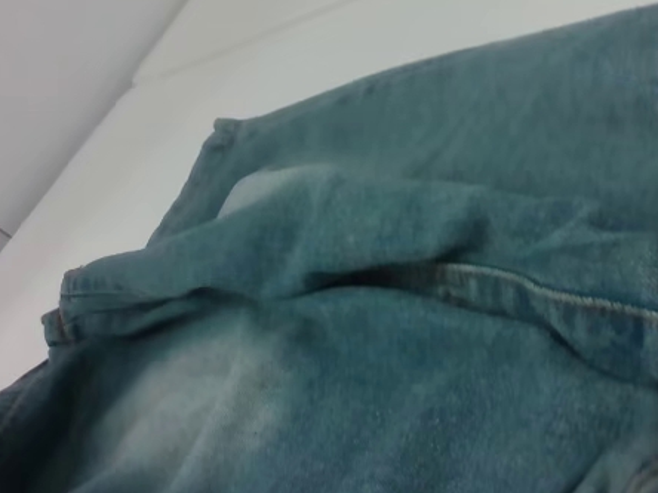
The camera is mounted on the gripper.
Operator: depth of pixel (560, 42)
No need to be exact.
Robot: ~37 cm.
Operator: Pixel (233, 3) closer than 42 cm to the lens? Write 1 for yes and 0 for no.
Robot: 0
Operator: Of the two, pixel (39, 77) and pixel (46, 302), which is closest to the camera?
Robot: Pixel (46, 302).
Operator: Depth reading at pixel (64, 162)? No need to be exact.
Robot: ~95 cm.
